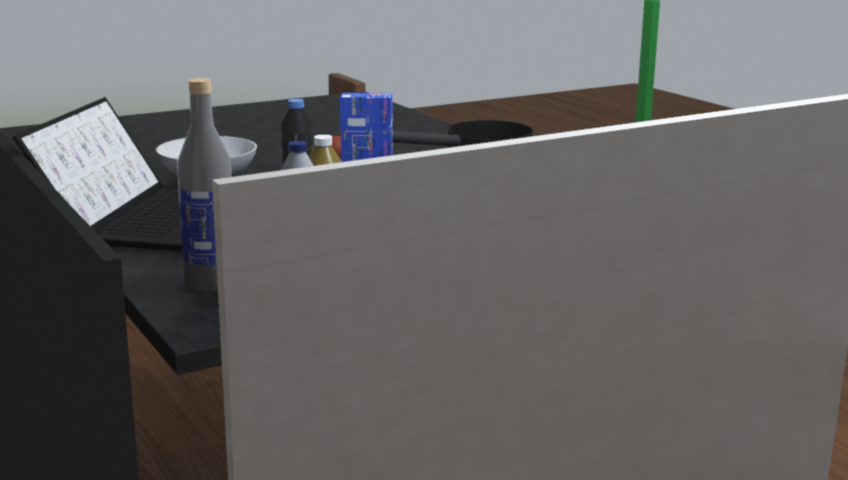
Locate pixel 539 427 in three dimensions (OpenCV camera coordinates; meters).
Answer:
(0.151, 0.245, 1.446)

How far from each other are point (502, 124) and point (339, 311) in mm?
1095

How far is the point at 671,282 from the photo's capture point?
1.495 metres

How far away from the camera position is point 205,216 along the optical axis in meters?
1.565

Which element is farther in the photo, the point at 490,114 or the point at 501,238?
the point at 490,114

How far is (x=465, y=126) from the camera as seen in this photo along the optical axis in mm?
2245

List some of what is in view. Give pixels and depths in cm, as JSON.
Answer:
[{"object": "laptop", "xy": [105, 177], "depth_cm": 192.2}]

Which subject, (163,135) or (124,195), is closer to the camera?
(124,195)

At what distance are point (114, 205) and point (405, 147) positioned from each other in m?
0.729

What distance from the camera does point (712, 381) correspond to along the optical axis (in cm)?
159.7

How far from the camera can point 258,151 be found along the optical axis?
7.802ft

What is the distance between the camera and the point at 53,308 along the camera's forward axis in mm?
1633

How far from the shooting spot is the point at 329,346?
48.95 inches

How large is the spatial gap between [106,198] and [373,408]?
81.4cm

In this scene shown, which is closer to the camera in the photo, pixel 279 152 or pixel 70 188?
pixel 70 188

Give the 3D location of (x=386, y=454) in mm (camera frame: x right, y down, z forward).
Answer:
(-45, 258, 1329)

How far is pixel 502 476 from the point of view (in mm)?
1438

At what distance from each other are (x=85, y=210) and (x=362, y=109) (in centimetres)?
50.6
